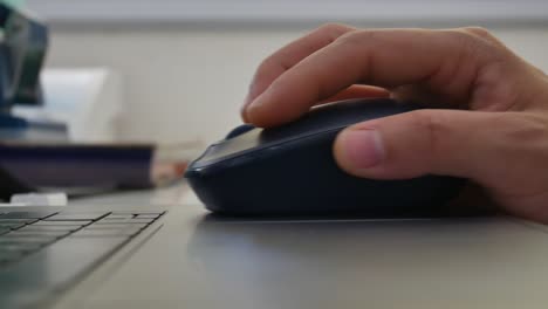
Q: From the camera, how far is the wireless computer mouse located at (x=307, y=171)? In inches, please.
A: 11.8 inches
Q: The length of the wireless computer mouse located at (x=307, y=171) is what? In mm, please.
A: 98 millimeters
